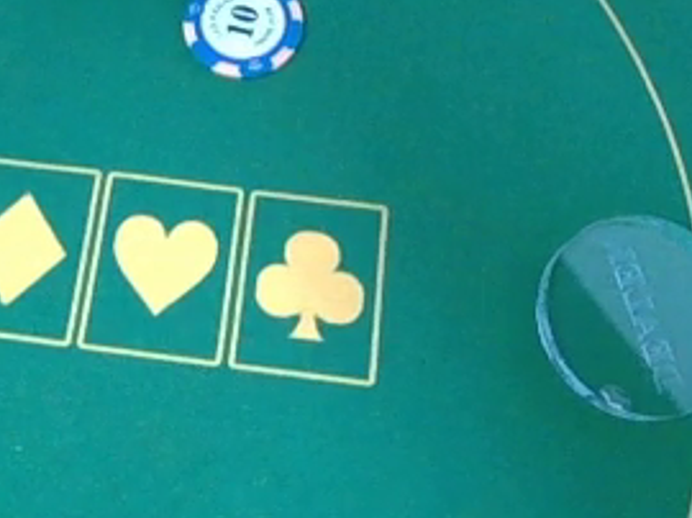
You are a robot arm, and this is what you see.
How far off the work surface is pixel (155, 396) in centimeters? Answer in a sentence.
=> Relative to the work surface, the height of pixel (155, 396) is 0.0 cm.
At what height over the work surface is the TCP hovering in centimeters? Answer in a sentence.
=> The tool tip's height over the work surface is 20.3 cm.
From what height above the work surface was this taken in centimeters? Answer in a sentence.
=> The camera is 30.4 cm above the work surface.
